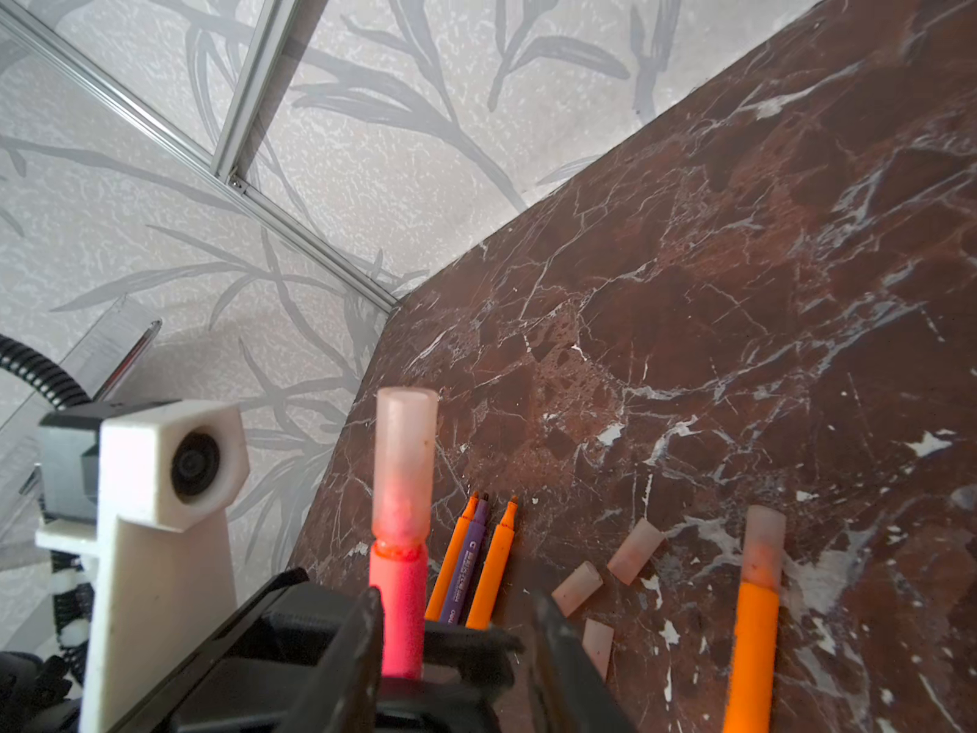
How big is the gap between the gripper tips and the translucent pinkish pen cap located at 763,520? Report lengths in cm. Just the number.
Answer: 19.6
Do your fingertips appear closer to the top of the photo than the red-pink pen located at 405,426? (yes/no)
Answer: No.
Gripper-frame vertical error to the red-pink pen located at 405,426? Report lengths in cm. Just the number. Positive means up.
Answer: +3.0
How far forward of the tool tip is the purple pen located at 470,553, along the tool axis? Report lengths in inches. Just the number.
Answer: 7.1
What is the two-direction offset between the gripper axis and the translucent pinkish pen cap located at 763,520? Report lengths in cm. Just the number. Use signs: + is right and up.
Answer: (+16.0, -6.9)
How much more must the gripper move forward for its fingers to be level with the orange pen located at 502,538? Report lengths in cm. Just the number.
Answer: 17.2
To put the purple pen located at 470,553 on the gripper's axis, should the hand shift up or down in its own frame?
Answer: down
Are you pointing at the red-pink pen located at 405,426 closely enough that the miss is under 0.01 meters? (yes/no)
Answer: No.
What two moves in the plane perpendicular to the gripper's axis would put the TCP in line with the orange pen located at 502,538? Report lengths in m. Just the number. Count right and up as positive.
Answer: (+0.045, -0.169)
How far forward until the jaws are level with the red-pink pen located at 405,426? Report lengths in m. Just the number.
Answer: 0.024
